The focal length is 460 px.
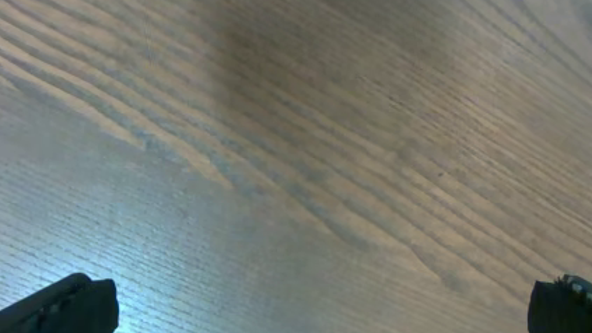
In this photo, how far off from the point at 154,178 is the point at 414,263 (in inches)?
7.22

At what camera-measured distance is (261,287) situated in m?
0.297

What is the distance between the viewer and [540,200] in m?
0.340

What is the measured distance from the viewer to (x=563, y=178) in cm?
34.4

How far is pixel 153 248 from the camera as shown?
28.4 centimetres

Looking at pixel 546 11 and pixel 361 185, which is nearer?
pixel 361 185

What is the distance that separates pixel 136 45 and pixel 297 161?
124mm

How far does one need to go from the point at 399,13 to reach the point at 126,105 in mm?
195

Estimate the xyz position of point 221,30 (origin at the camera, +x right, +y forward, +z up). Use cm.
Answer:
(-4.8, 29.3, 8.9)

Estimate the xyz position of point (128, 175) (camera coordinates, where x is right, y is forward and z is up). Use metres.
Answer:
(-0.101, 0.282, -0.005)

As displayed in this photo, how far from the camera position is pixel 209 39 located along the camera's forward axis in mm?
292

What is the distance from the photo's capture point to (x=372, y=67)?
1.029ft

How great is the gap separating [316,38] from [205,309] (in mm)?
190

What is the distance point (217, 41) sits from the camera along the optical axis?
29.3cm

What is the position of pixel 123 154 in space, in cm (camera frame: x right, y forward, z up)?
(-10.3, 28.1, 0.8)

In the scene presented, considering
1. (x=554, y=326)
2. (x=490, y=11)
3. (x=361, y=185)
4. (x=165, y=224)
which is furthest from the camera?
(x=490, y=11)

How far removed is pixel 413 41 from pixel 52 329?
0.293 metres

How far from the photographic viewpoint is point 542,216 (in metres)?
0.340

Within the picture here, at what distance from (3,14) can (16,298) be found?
0.163 metres

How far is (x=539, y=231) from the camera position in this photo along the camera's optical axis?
33.9cm

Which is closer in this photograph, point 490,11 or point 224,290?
point 224,290

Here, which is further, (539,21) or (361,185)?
(539,21)

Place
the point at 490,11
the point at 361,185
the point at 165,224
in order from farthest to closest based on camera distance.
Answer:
the point at 490,11 > the point at 361,185 > the point at 165,224
